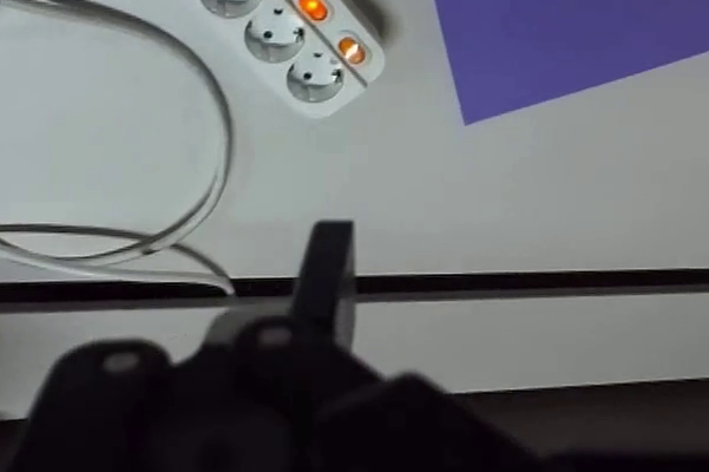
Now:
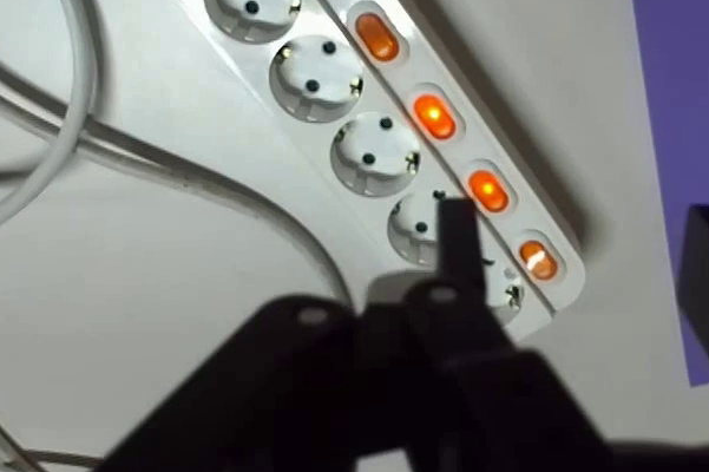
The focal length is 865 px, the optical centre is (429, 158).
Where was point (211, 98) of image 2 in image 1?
out of view
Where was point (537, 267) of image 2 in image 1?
[352, 56]
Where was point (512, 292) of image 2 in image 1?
[336, 73]
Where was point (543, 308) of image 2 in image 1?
[358, 82]
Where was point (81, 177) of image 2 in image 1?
[4, 20]
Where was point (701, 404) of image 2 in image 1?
[473, 136]
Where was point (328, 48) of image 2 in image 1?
out of view
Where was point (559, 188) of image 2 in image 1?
out of view
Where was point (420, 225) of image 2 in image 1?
[267, 34]
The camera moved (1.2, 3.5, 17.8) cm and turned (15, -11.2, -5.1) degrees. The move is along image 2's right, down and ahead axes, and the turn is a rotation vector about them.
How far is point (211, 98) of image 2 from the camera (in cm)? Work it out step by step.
In image 1: out of view, so can't triangulate
Depth by eye: about 40.2 cm
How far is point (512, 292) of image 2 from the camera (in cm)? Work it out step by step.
In image 1: (336, 73)
Lens distortion: small
Without the rotation = (336, 73) rotated by (-15, 11.2, 5.1) degrees = (504, 301)
Disparity in y = 301 - 292 = 9 px, too small to triangulate
Depth by eye: about 41.3 cm
